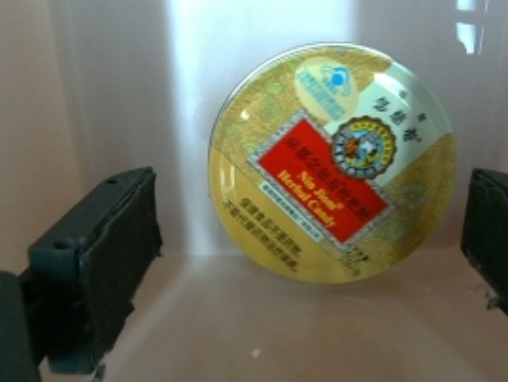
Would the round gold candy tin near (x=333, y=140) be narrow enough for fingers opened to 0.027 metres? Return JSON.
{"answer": false}
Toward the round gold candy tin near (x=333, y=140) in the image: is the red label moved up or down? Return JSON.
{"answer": "up"}
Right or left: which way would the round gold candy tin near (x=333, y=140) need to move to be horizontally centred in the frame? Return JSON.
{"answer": "left"}
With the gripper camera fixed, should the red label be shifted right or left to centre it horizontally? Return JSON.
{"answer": "left"}
